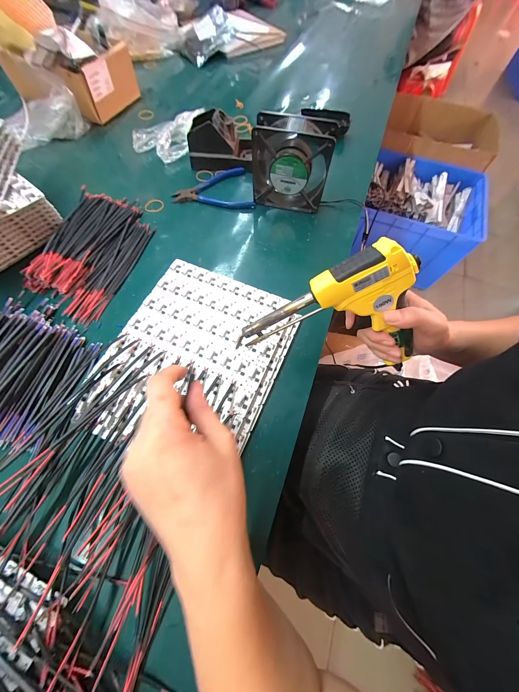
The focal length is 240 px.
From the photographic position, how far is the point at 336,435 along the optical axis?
0.301 meters

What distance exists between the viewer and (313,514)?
29.3 centimetres

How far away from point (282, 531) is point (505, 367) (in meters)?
0.326

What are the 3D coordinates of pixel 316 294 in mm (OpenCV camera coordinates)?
(54, -48, 220)

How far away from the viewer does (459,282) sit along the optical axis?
1.519 meters

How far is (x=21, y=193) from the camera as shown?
0.340 m

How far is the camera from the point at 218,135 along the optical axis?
1.416 feet

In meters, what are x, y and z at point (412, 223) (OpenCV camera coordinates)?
(0.693, -0.556, 1.066)

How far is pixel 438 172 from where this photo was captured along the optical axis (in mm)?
1292

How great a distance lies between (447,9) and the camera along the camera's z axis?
1256 millimetres

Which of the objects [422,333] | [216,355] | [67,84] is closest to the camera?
[422,333]

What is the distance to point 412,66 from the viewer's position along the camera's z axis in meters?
1.454

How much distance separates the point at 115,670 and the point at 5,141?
66.0cm

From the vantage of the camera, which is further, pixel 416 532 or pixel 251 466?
pixel 251 466

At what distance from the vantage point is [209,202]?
43.2 cm

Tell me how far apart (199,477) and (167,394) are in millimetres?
55

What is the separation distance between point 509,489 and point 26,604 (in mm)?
381

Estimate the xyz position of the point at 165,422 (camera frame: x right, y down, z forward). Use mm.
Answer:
(-57, 46, 142)

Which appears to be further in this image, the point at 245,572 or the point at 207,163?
the point at 207,163

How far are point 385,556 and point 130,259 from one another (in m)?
0.497

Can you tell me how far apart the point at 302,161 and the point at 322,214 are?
10.3 centimetres

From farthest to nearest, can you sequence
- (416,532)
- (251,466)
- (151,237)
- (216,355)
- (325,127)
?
1. (151,237)
2. (325,127)
3. (216,355)
4. (251,466)
5. (416,532)

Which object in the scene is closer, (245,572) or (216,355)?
(245,572)
